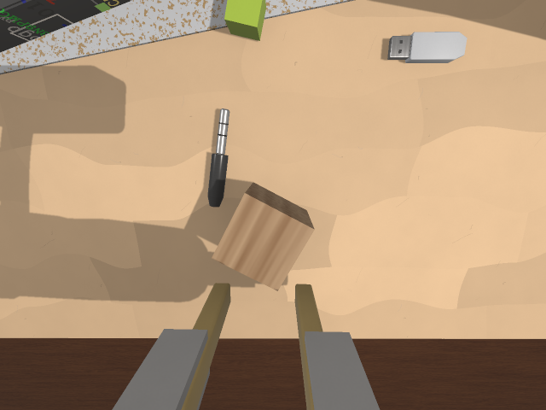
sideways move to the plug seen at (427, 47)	right by 0.102 metres
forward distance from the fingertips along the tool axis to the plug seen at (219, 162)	0.010 metres
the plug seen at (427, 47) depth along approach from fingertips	0.011 metres
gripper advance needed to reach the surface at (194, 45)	0.020 metres
